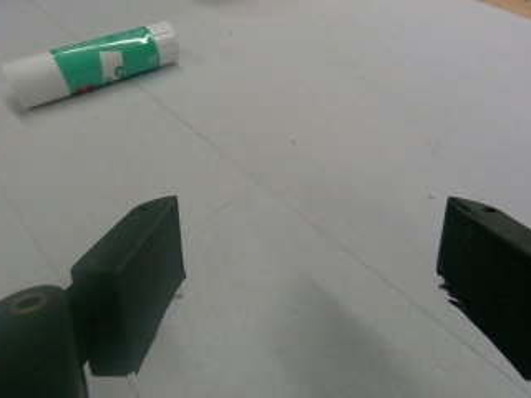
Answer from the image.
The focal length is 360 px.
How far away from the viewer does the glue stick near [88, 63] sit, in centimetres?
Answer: About 20.4 cm from the camera.
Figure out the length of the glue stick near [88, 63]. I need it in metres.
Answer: It comes to about 0.095 m.
